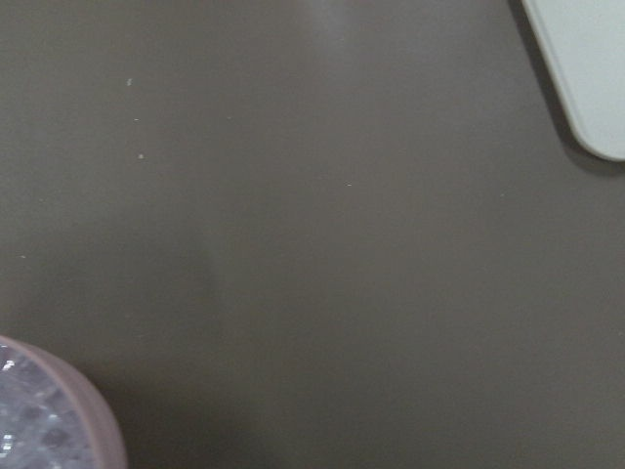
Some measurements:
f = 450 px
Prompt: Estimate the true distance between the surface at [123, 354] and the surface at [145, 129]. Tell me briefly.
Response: About 186 mm apart.

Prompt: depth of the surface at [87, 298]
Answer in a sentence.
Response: That's 361 mm.

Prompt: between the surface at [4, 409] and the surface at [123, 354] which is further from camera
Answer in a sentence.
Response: That would be the surface at [123, 354].

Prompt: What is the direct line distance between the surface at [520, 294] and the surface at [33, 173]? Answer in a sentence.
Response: They're about 408 mm apart.

